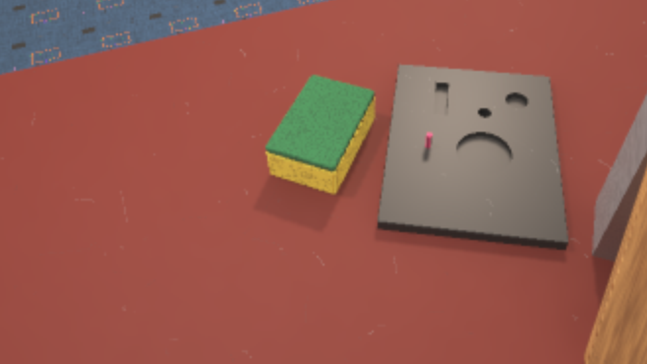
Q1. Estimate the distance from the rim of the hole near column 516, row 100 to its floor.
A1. 0.6 cm.

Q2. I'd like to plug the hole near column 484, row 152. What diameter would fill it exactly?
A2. 4.3 cm.

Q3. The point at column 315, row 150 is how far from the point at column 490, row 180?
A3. 13.1 cm.

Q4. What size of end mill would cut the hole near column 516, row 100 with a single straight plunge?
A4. 1.9 cm.

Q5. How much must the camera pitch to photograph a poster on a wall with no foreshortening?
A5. 52 deg.

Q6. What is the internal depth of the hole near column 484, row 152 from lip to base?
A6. 0.5 cm.

